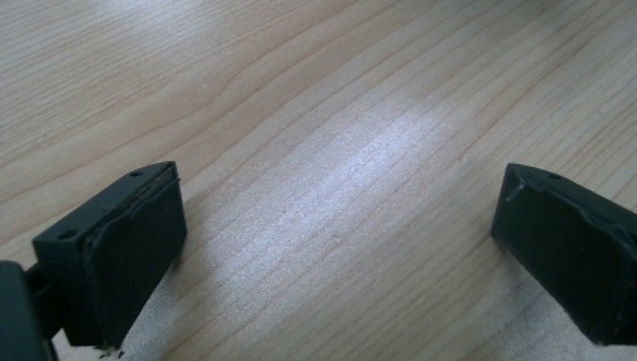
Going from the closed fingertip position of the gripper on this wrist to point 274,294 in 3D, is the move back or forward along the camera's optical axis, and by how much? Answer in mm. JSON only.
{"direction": "back", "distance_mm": 21}

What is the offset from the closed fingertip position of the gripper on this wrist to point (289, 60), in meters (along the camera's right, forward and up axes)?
(-0.021, 0.011, 0.047)

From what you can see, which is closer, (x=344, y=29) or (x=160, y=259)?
(x=160, y=259)

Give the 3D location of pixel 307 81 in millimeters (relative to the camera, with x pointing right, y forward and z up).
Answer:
(-4, 119, 36)

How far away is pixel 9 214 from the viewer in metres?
0.097

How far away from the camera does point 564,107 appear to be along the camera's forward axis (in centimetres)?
11.7

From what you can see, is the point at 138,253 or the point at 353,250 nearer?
the point at 138,253

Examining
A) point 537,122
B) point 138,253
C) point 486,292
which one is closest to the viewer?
point 138,253

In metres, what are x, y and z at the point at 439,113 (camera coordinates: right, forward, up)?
(0.043, 0.115, 0.024)

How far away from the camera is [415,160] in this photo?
0.352ft

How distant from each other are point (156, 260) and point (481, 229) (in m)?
0.090

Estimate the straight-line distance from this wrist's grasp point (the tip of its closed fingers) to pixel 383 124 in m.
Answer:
0.025

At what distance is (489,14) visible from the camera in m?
0.134

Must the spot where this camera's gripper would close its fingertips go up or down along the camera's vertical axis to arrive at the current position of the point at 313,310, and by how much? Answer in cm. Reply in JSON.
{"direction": "down", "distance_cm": 3.4}

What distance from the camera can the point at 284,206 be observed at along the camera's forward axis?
0.101m

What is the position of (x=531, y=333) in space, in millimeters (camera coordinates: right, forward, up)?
(58, 88, -42)

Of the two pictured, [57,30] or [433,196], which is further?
[57,30]

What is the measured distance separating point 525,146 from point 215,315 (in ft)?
0.367

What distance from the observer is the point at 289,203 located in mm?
101

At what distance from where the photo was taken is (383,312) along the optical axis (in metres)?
0.090

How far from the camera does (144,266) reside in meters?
0.069

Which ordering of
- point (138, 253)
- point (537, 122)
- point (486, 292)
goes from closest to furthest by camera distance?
point (138, 253)
point (486, 292)
point (537, 122)

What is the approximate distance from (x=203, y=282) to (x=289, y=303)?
0.082ft

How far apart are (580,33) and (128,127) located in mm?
177

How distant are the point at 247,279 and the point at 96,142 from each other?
6.9 cm

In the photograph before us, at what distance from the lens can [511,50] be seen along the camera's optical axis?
0.127 meters

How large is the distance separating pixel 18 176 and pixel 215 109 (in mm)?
64
